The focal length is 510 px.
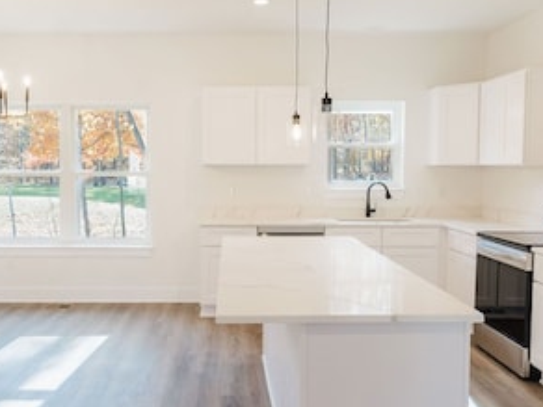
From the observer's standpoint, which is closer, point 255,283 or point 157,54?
point 255,283

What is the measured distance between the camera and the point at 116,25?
4708mm

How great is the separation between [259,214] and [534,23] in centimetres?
299

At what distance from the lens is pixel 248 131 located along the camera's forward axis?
5029 millimetres

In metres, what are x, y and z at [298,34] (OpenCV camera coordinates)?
(0.24, -1.71, 5.18)

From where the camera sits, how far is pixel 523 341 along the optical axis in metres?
3.61

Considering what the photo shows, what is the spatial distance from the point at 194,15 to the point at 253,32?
0.81m

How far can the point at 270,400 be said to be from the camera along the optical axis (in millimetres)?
3103

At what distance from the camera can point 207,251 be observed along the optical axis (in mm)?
4862

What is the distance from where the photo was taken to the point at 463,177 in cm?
549

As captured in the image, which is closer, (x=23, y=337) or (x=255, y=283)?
(x=255, y=283)

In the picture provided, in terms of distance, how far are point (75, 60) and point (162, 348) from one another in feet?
10.0

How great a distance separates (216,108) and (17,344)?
2.74m

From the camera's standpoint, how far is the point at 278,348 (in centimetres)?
283

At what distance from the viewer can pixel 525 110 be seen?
167 inches

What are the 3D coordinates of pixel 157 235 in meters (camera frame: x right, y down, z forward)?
(-1.21, 0.33, 5.23)

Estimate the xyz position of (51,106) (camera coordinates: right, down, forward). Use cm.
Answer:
(-230, -100, 511)

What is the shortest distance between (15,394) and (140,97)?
3100 mm

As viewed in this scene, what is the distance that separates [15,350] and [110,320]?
95 centimetres

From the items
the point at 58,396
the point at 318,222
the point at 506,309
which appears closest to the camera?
the point at 58,396

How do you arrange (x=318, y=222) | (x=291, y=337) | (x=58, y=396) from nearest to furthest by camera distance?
1. (x=291, y=337)
2. (x=58, y=396)
3. (x=318, y=222)

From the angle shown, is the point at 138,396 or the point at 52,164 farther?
the point at 52,164

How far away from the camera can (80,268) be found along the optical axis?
204 inches
